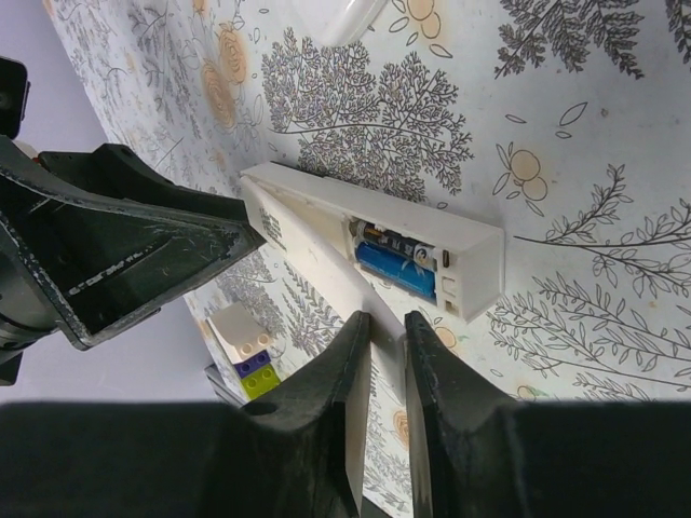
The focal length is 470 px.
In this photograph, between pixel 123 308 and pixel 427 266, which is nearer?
pixel 427 266

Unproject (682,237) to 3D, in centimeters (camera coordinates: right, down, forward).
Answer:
(8.4, -0.5, 10.8)

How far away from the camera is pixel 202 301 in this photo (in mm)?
575

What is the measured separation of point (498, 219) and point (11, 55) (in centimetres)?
71.3

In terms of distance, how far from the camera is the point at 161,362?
751 millimetres

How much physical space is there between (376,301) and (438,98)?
7.1cm

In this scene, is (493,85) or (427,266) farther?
(427,266)

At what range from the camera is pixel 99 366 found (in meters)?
0.705

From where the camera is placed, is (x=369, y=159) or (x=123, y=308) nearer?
(x=369, y=159)

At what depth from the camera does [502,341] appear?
0.178 metres

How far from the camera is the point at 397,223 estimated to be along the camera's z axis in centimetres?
16.7

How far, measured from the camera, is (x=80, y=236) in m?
0.220

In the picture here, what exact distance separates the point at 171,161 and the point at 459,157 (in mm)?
333

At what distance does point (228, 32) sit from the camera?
24.8 centimetres

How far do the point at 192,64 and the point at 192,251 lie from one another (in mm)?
145

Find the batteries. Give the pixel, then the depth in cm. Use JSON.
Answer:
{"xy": [393, 260], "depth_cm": 17.1}

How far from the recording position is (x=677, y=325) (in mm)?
118

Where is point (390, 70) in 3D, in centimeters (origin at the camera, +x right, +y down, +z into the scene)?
(1.6, -6.7, 16.6)
